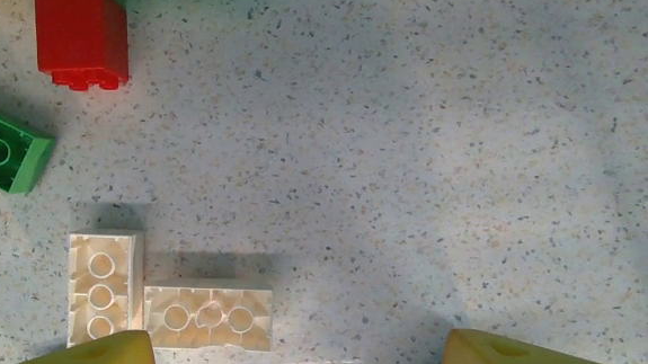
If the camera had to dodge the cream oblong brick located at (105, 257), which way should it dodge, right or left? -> right
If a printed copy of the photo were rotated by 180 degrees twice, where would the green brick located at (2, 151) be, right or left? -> left
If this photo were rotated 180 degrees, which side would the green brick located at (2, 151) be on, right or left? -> right
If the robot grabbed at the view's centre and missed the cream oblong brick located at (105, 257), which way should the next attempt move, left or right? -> left
